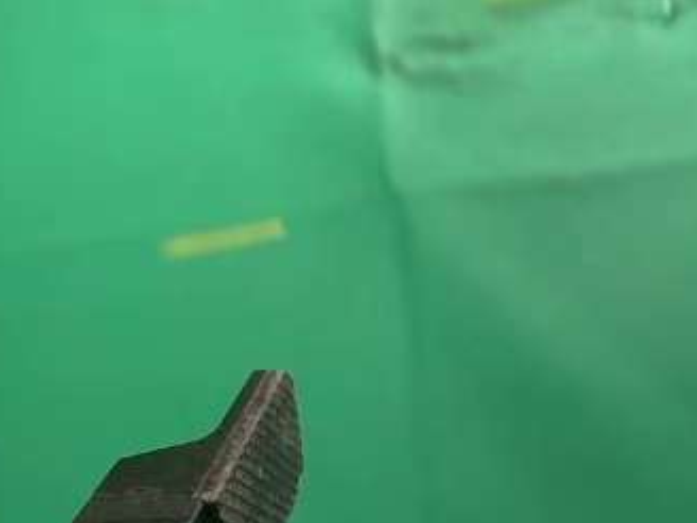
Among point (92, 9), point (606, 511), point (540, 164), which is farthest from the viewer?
point (92, 9)

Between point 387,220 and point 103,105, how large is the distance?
0.16 metres

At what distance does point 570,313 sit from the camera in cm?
35.4

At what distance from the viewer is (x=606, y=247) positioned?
0.37m

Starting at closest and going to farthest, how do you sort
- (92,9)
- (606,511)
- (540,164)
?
1. (606,511)
2. (540,164)
3. (92,9)

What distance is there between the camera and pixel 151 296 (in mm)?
399

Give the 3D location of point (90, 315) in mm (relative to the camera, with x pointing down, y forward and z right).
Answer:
(23, 399, -101)

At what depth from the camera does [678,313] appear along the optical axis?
34.3 cm

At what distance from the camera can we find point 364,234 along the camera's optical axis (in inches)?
15.61

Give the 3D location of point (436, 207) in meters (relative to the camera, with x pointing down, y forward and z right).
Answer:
(-0.023, 0.397, 0.038)

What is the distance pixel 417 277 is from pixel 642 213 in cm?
9.7

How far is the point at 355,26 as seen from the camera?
47.1cm

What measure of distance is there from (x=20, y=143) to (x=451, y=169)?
0.651 feet

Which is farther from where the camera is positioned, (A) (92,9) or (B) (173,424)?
(A) (92,9)

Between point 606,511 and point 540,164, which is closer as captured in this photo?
point 606,511

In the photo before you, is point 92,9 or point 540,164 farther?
point 92,9

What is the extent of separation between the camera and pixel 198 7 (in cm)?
49.9

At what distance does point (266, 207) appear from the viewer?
16.33 inches

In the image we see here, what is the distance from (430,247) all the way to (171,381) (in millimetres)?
114

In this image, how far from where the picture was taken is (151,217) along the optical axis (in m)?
0.42

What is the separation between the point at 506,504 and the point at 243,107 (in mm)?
230

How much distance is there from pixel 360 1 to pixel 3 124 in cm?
17.6

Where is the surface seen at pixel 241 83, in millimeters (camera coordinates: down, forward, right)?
(-82, 462, -47)
